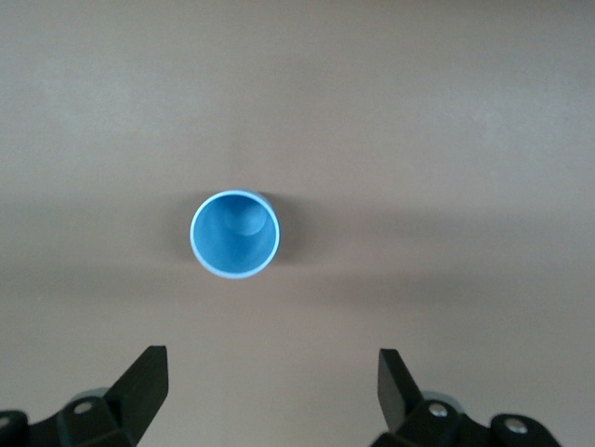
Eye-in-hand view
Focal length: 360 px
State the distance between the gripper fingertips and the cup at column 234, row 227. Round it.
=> My estimate: 27 centimetres.
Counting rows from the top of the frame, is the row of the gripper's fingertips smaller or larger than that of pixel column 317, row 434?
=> The row number is smaller for the gripper's fingertips.
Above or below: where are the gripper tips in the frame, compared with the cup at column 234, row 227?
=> In the frame, the gripper tips are below the cup at column 234, row 227.
